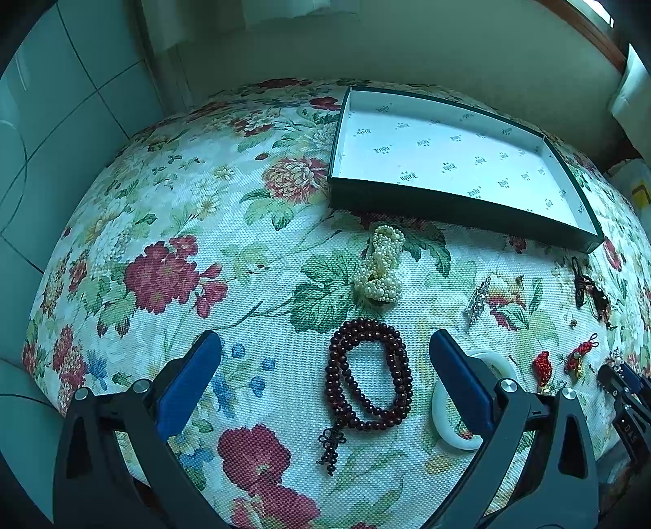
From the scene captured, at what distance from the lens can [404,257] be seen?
186 mm

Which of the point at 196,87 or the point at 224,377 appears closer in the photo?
the point at 224,377

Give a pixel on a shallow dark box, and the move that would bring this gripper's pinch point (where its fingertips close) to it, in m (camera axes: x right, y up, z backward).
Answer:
[452,207], offset (0.103, 0.079, -0.051)

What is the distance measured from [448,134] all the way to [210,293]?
1.101ft

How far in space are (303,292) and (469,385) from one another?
0.124 metres

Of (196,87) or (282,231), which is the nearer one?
(282,231)

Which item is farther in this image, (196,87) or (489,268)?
(196,87)

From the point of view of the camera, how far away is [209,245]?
0.197 m

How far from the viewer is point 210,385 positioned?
141 mm

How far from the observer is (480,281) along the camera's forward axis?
0.172 meters

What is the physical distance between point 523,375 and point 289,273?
19.9 centimetres

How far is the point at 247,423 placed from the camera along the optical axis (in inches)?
5.07

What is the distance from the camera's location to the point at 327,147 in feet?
0.851

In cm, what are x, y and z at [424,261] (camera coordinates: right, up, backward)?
(7.6, 0.1, -18.3)

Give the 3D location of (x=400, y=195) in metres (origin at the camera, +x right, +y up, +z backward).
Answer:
(0.058, 0.051, -0.182)

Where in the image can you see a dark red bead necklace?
(368, 378)

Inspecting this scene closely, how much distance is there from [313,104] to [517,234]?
1.145 ft

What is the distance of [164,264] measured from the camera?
0.189 meters

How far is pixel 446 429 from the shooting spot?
119 mm
